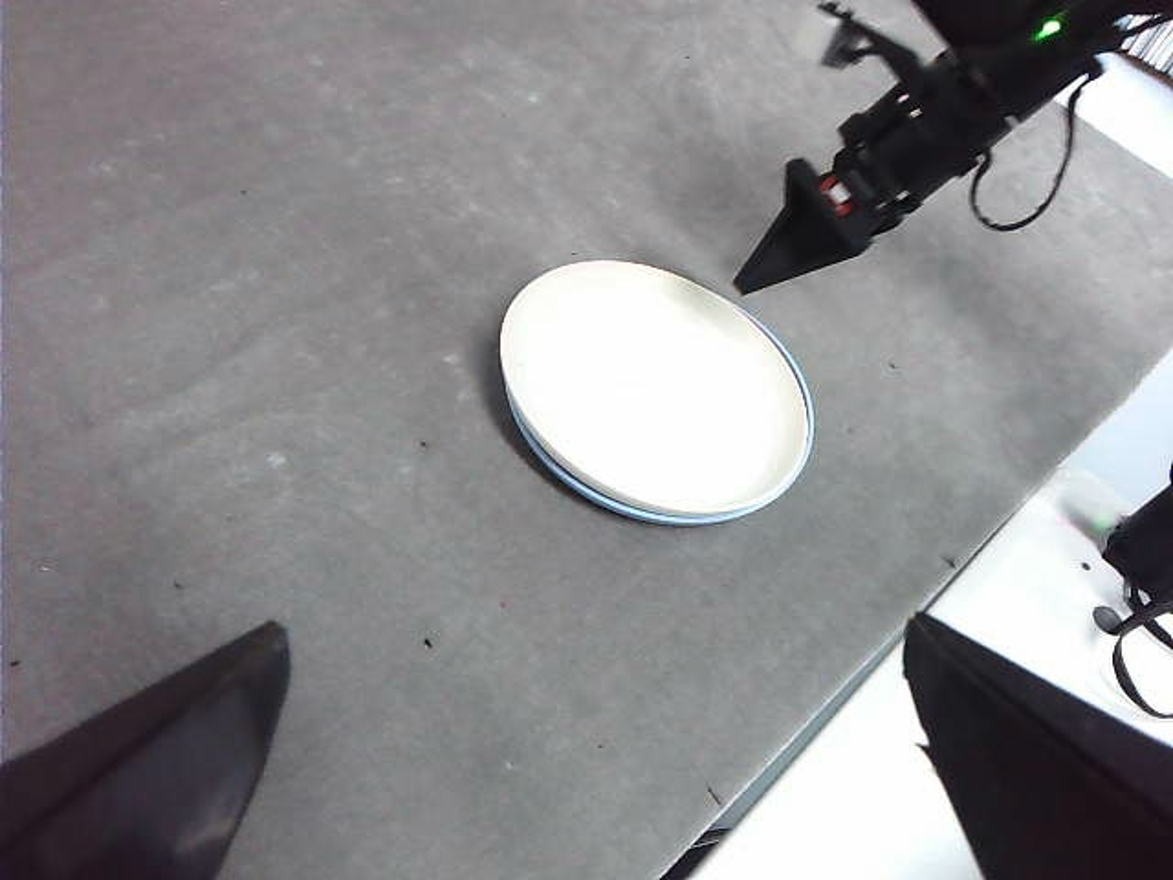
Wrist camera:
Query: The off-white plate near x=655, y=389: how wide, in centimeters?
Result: Best guess: 20 centimeters.
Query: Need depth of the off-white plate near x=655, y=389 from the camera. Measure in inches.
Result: 21 inches, roughly.
